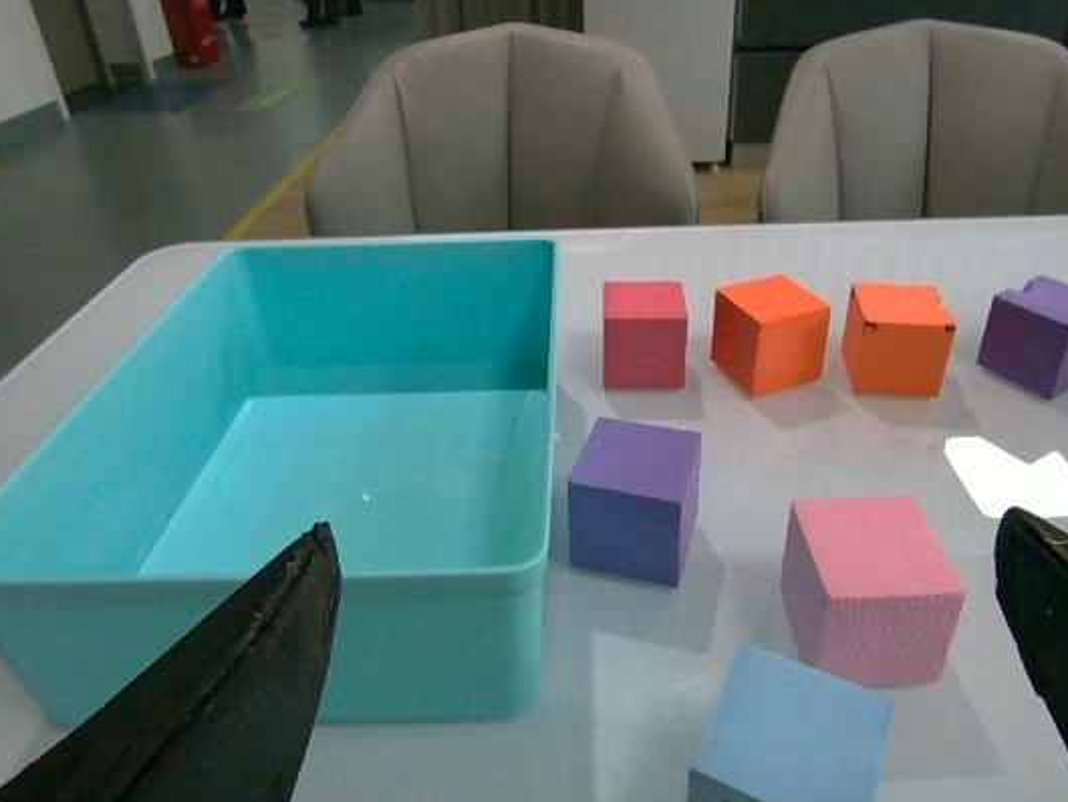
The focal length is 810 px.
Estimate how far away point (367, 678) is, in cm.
33.4
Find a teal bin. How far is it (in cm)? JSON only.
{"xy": [359, 387], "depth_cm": 59.7}
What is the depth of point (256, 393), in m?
0.590
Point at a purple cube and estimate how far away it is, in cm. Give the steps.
Location: (633, 482)
Edges: (620, 575), (644, 424)
Apparent size = √((644 - 620)² + (575 - 424)²) = 153 px
Physical size ≈ 8.1 cm
Depth = focal length · physical size / apparent size = 810 · 8.1 / 153 = 42.9 cm
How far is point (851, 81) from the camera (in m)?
1.002
